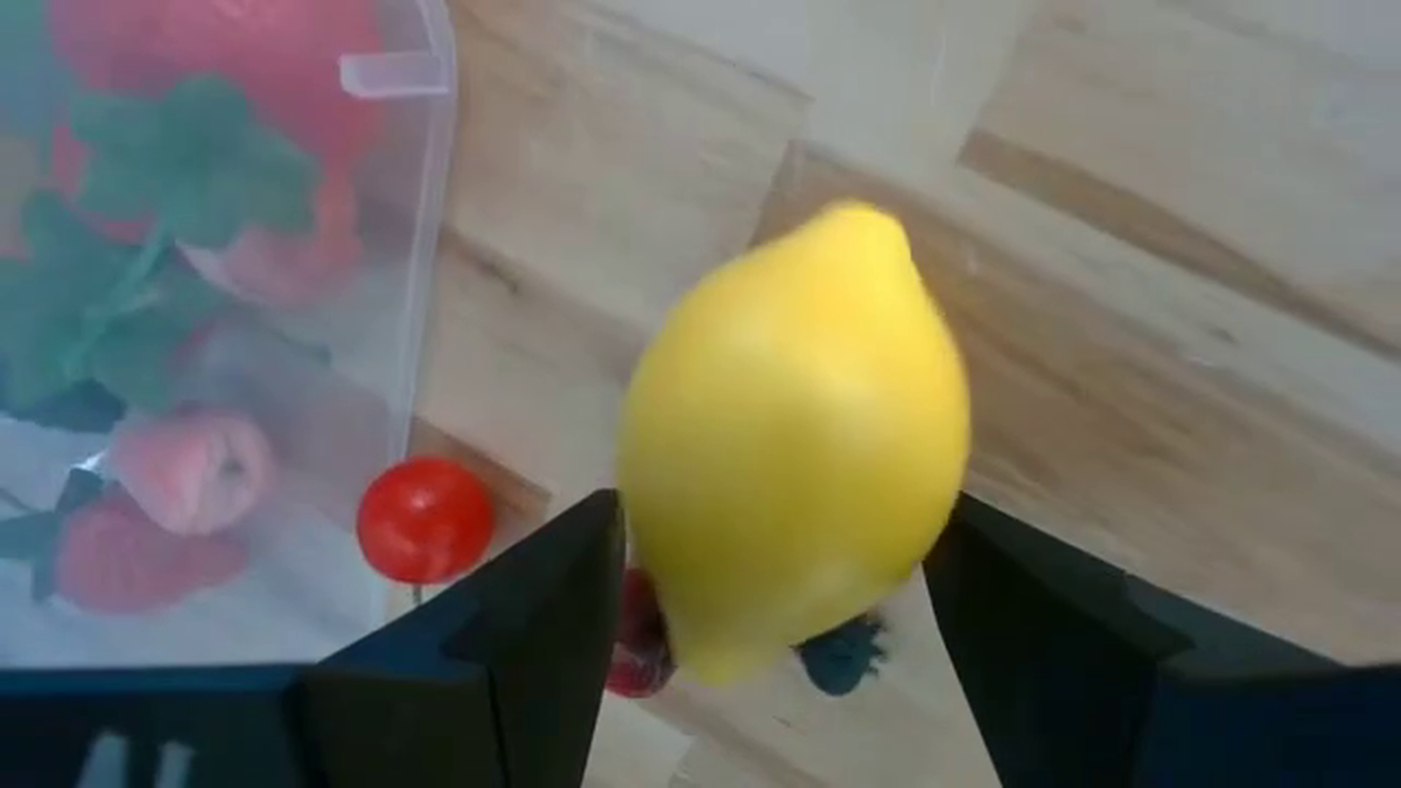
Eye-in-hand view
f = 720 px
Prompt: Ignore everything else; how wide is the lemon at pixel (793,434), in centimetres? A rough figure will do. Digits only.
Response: 5

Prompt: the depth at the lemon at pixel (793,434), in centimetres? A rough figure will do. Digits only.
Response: 9

